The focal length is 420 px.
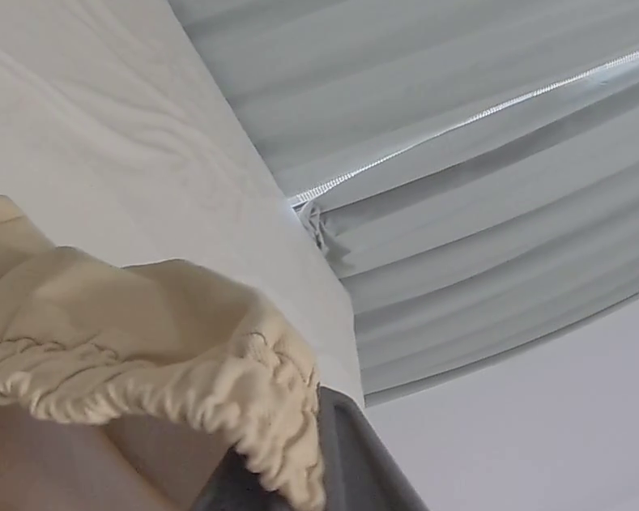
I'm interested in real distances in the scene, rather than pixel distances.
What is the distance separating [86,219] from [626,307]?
242.8 cm

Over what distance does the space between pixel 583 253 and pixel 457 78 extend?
40.84 inches

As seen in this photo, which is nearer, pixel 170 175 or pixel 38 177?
pixel 38 177

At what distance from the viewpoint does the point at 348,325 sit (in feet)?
5.222

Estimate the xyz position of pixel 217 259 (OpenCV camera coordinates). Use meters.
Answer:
(-0.184, 0.010, 0.754)

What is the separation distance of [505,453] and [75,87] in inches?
87.51

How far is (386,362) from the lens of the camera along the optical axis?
6.639 ft

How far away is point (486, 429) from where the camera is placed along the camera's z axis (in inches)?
78.14

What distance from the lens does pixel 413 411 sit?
7.105 feet

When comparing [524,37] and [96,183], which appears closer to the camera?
[96,183]

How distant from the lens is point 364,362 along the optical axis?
6.583ft

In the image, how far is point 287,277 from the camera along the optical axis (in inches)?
43.58

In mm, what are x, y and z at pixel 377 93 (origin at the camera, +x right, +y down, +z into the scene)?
(173, -471, 1167)

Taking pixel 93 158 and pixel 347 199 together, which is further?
pixel 347 199

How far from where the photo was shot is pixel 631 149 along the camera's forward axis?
51.63 inches

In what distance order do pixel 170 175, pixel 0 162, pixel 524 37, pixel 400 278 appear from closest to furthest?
pixel 0 162, pixel 170 175, pixel 524 37, pixel 400 278

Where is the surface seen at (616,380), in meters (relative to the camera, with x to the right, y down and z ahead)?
(1.441, 0.658, 1.819)

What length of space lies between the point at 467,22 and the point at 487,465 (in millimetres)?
1926

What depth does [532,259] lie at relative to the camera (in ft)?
5.511

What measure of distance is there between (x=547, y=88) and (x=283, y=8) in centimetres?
86.6

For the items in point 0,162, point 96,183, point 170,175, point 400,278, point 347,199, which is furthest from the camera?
point 400,278

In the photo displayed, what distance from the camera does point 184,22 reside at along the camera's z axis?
0.982m

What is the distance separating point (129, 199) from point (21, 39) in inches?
10.10
